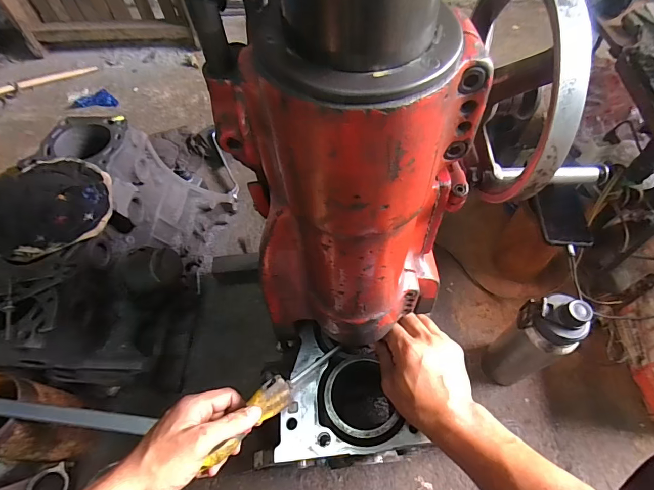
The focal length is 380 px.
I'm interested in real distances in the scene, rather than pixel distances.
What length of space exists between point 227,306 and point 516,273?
582 mm

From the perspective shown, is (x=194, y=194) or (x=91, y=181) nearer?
(x=91, y=181)

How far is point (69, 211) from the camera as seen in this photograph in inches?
22.57

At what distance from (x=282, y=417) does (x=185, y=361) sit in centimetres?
37.5

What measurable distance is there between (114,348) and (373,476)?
1.492 ft

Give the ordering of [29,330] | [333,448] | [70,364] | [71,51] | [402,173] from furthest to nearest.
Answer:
[71,51]
[70,364]
[29,330]
[333,448]
[402,173]

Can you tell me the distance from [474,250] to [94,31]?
126.4cm

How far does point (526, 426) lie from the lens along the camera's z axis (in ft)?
2.089

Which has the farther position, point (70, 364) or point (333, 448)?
point (70, 364)

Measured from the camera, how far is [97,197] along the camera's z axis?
0.587 m

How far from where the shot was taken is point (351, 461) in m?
0.540

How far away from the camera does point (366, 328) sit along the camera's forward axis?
0.344 meters

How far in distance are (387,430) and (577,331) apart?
0.283m

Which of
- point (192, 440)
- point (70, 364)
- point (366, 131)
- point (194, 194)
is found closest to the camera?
point (366, 131)

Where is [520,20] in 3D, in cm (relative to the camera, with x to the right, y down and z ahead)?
(69.1, -79.8, 130.0)

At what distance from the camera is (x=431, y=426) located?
1.133 ft

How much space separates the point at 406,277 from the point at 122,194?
48.8cm

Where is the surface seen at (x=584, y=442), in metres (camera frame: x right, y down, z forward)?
(0.443, 0.339, 0.617)

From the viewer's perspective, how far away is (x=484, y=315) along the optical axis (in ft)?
2.438

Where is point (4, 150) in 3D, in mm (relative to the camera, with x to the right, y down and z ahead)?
(-794, -236, 1028)

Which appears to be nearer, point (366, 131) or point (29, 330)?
point (366, 131)

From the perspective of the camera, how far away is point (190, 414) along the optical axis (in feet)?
1.204

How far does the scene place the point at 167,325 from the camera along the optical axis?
2.326 ft
